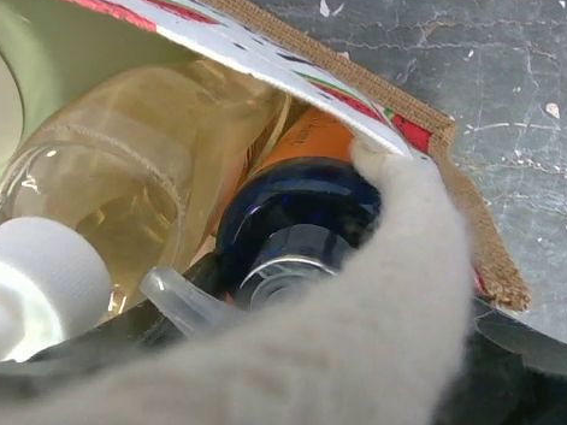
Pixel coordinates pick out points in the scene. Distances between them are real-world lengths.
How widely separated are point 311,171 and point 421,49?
13.9 centimetres

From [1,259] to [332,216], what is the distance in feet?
0.237

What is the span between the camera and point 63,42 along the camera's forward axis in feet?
0.447

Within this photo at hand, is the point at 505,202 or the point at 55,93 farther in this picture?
the point at 505,202

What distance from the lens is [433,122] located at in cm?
23.9

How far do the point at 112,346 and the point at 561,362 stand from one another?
71 millimetres

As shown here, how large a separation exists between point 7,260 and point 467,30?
0.214m

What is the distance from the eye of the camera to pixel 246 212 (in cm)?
12.9

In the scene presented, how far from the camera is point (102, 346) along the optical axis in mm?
81

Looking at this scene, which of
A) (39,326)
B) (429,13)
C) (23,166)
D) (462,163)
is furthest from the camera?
(462,163)

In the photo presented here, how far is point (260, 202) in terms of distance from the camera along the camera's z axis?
4.99 inches

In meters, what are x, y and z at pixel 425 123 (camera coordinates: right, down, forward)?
(0.074, -0.046, 0.239)

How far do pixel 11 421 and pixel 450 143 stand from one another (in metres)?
0.234

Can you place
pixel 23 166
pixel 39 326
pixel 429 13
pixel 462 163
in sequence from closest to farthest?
1. pixel 39 326
2. pixel 23 166
3. pixel 429 13
4. pixel 462 163

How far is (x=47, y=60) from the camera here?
133 mm

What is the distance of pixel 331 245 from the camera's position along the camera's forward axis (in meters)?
0.111

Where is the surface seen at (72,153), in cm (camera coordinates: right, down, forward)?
(-5.1, -1.4, 11.8)

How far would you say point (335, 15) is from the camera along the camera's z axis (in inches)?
9.02

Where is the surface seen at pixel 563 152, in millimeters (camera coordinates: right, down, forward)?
(148, -32, 237)

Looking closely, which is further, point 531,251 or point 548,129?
point 531,251

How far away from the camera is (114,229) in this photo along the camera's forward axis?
118 millimetres
